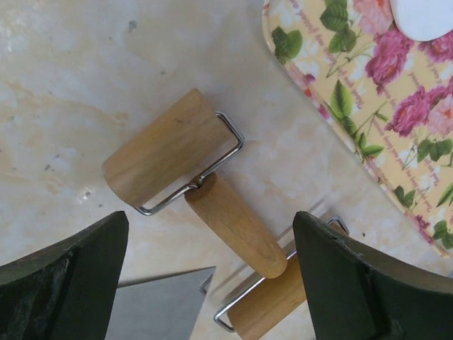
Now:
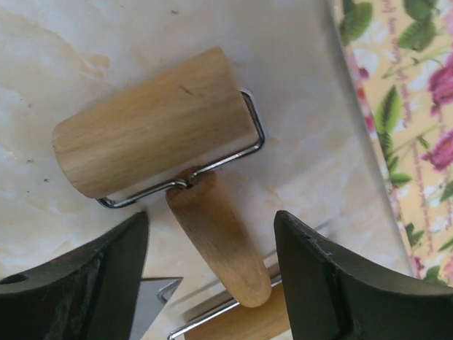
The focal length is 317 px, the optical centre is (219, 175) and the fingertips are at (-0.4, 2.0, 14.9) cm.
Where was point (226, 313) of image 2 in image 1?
[255, 289]
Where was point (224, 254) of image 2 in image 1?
[236, 232]
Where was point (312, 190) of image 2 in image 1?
[301, 175]
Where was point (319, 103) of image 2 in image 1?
[282, 107]
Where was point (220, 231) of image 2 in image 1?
[230, 216]
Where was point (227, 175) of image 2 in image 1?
[228, 175]
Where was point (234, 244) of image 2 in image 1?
[242, 223]
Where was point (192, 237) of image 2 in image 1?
[210, 224]
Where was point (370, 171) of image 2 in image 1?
[344, 149]
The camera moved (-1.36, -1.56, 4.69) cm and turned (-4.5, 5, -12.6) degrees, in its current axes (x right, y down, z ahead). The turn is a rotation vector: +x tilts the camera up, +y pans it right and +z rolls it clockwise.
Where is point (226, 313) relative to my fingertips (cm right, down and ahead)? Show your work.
Match in image 1: (255, 289)
Lens distortion: small
Without the rotation = (255, 289) rotated by (4.5, -5, 12.6) degrees = (205, 263)
Parallax in y = 263 - 313 = -50 px
Pixels from centre = 263 - 175 = 88 px
Depth = (focal length * move down - pixels from centre * move ahead) / parallax = (317 * (-1.56) - 88 * 4.69) / (-50) = (-494.52 - 412.72) / (-50) = -907.24 / (-50) = 18.1 cm
Right of the camera = (x - centre x) * depth / focal length = (226 - 219) * 18.1 / 317 = 0.4 cm
Down from the camera = (y - centre y) * depth / focal length = (313 - 175) * 18.1 / 317 = 7.9 cm
From the fingertips = (right, down, depth) - fingertips = (0.4, 7.9, 18.1) - (-0.4, 2.0, 14.9) = (0.8, 5.9, 3.2) cm
If I closed now, would that point be between the fingertips? no
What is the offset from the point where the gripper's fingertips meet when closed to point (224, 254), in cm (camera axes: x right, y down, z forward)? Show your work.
Match in image 1: (236, 232)
Lens distortion: small
Without the rotation = (236, 232) rotated by (4.5, -5, 12.6) degrees = (198, 206)
Parallax in y = 206 - 254 = -48 px
Pixels from centre = 206 - 175 = 31 px
Depth = (focal length * move down - pixels from centre * move ahead) / parallax = (317 * (-1.56) - 31 * 4.69) / (-48) = (-494.52 - 145.39) / (-48) = -639.91 / (-48) = 13.3 cm
Right of the camera = (x - centre x) * depth / focal length = (224 - 219) * 13.3 / 317 = 0.2 cm
Down from the camera = (y - centre y) * depth / focal length = (254 - 175) * 13.3 / 317 = 3.3 cm
From the fingertips = (right, down, depth) - fingertips = (0.2, 3.3, 13.3) - (-0.4, 2.0, 14.9) = (0.6, 1.3, -1.6) cm
If I closed now, would that point be between the fingertips? yes
